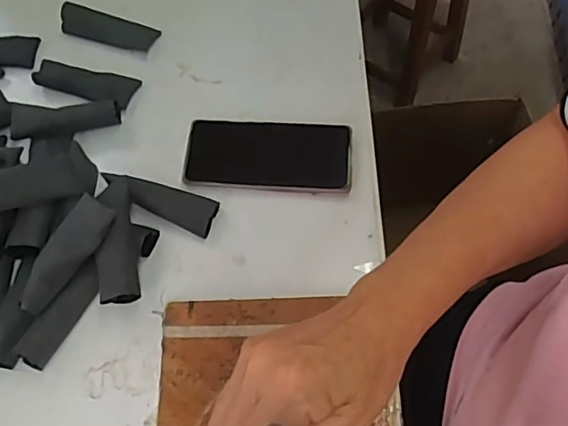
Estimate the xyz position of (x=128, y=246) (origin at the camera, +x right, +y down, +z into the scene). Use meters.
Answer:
(-0.132, 0.028, 0.467)

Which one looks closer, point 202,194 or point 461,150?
point 202,194

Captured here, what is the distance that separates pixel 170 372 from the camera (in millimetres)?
443

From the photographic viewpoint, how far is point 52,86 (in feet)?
1.910

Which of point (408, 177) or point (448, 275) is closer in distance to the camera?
point (448, 275)

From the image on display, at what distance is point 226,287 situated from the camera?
48.1cm

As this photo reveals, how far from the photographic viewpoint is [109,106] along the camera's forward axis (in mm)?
546

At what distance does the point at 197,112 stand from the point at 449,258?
13.49 inches

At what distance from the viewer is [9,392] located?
0.445 meters

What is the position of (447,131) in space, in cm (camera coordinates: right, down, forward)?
(31.1, -15.5, 104.1)

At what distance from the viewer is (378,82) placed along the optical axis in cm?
150.4

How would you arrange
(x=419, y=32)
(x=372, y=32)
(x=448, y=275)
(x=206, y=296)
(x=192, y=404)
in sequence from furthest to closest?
(x=372, y=32) → (x=419, y=32) → (x=206, y=296) → (x=192, y=404) → (x=448, y=275)

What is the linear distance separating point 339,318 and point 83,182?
30.6 centimetres

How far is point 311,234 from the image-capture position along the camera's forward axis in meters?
0.511

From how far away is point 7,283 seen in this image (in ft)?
1.552

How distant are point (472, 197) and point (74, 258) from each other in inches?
12.37

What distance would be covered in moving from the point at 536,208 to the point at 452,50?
1.388 metres

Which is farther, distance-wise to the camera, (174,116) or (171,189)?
(174,116)

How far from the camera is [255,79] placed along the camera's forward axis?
23.34 inches

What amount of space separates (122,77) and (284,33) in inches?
7.56

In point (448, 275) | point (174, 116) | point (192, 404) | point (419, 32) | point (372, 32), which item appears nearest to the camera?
point (448, 275)

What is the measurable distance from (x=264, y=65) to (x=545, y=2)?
4.790ft

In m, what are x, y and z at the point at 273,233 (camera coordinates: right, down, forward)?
(-0.010, 0.019, 0.513)
